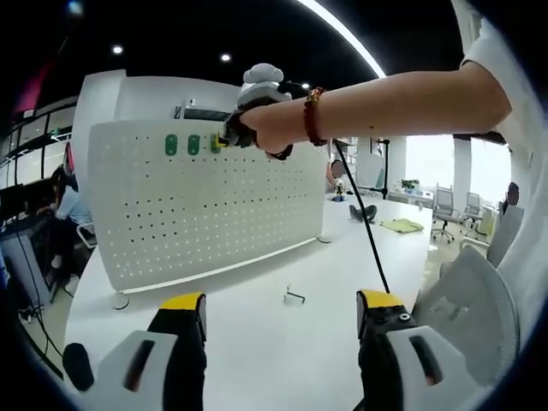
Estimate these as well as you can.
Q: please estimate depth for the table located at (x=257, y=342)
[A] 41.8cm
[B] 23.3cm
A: [B]
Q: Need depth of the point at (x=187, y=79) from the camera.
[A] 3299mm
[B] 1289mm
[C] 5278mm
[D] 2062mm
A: [D]
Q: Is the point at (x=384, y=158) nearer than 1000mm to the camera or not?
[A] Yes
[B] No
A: [B]
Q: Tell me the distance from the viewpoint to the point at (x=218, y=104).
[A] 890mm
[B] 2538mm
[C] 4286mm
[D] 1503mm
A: [B]
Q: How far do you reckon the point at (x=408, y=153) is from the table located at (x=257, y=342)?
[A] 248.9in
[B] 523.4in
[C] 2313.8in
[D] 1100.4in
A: [A]
